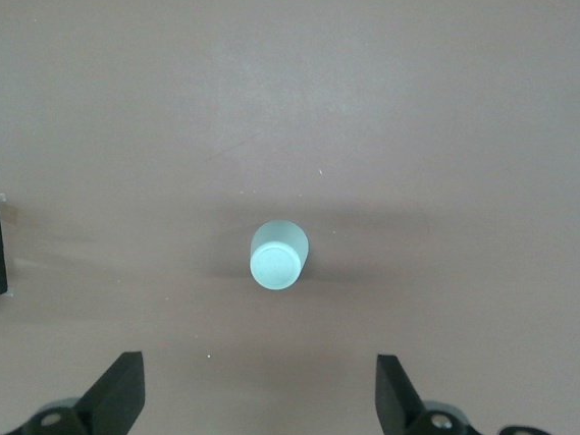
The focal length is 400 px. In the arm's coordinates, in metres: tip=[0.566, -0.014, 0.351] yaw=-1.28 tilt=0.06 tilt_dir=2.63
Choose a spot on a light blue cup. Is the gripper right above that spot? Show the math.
Light blue cup: at (279, 243)
Going straight down, the gripper lands at: (289, 227)
Gap right in the picture ≈ -0.009 m
Gap up in the picture ≈ -0.009 m
Picture right, in the arm's axes = (cos(yaw), sin(yaw)) = (cos(-1.28), sin(-1.28)) = (0.287, -0.958)
Picture up, in the arm's axes = (-sin(yaw), cos(yaw)) = (0.958, 0.287)
Move = gap right * picture right + gap up * picture up = -0.009 * (0.287, -0.958) + (-0.009) * (0.958, 0.287) = (-0.011, 0.006) m
Goal = tip + move = (0.566, -0.014) + (-0.011, 0.006) = (0.555, -0.008) m
Length of the move = sqrt((-0.011)^2 + 0.006^2) = 0.013 m
Lined up (within 0.02 m)? 0.013 < 0.02, so yes
